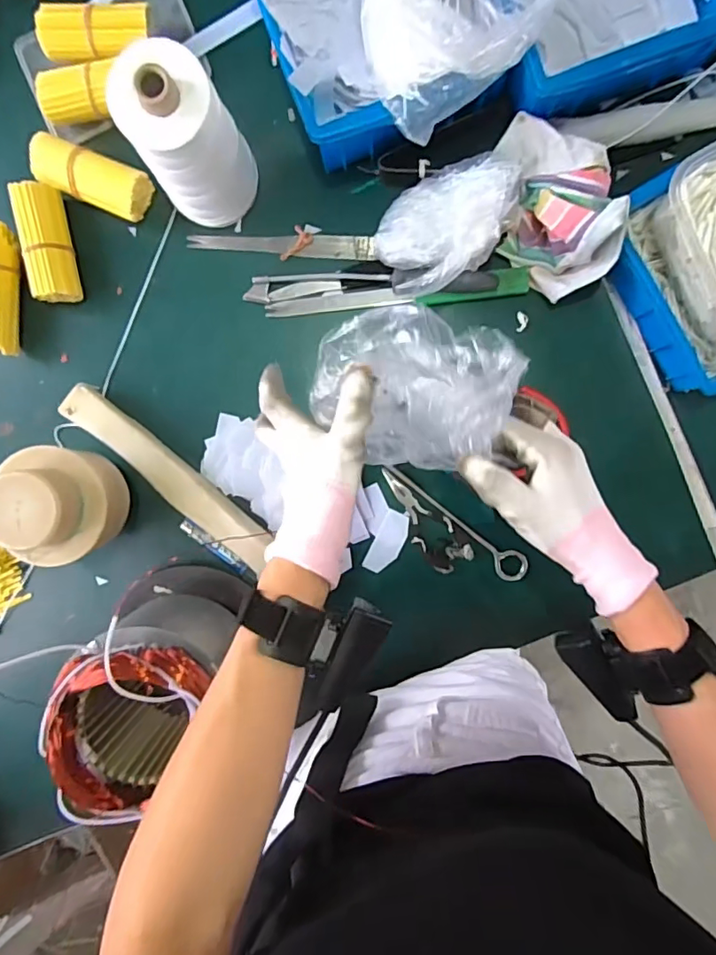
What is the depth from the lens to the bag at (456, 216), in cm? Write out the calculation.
Edge pixels: (377, 258), (519, 176)
Real size across the view: about 16.0 cm
Size in the image = sqrt((519 - 377)^2 + (258 - 176)^2) = 164 px
Focal length: about 530 px
Distance from the camera = focal length * real size / size in the image = 530 * 16.0 / 164 = 51.7 cm
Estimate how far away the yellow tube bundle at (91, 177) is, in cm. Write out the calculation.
Edge pixels: (28, 150), (151, 203)
Real size across the view: about 13.8 cm
Size in the image = sqrt((151 - 28)^2 + (203 - 150)^2) = 134 px
Distance from the camera = focal length * real size / size in the image = 530 * 13.8 / 134 = 54.6 cm
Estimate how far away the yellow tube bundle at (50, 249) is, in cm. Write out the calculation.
Edge pixels: (31, 180), (59, 303)
Real size across the view: about 13.2 cm
Size in the image = sqrt((59 - 31)^2 + (303 - 180)^2) = 126 px
Distance from the camera = focal length * real size / size in the image = 530 * 13.2 / 126 = 55.5 cm
